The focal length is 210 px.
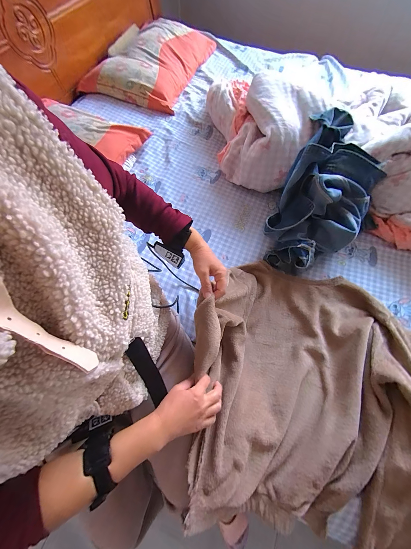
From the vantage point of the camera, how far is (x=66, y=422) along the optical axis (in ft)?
0.738

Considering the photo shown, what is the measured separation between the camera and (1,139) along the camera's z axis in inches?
6.22

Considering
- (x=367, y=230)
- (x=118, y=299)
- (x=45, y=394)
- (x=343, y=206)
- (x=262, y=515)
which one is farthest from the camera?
(x=367, y=230)

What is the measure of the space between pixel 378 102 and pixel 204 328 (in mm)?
1154

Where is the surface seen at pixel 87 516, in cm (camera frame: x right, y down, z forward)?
(-26.0, 53.4, 47.0)

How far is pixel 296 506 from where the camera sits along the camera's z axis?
0.431m

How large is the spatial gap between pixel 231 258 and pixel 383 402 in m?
0.519

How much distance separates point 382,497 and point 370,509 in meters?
0.039

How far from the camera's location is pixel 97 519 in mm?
477

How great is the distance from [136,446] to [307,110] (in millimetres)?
1018

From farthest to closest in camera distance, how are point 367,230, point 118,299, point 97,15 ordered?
point 97,15 → point 367,230 → point 118,299

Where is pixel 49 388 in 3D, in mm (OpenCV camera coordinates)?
(-141, 102, 192)

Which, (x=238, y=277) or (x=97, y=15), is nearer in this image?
(x=238, y=277)

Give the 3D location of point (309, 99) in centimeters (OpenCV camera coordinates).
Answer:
(36.0, -60.2, 73.4)

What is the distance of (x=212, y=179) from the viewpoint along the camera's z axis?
864 mm

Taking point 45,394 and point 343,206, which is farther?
point 343,206

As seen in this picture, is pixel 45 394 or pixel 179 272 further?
pixel 179 272

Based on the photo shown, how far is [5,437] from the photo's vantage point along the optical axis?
203 millimetres

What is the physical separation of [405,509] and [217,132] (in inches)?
51.31

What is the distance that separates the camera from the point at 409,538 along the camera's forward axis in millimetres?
443

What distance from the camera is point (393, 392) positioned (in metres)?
0.475

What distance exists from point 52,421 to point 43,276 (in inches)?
6.08

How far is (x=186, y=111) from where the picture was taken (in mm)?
1048
